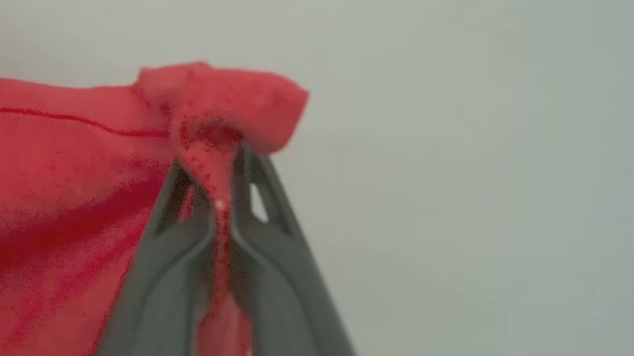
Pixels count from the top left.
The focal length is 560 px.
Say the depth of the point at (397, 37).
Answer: 32.2cm
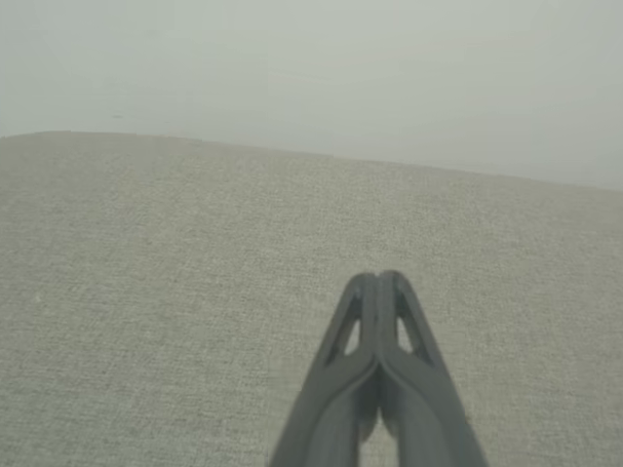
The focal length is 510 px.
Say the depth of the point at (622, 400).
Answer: 22.7cm
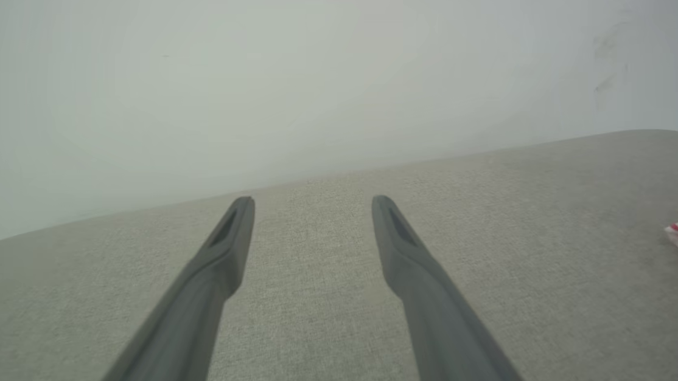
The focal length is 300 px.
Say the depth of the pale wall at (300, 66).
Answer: 48.6cm
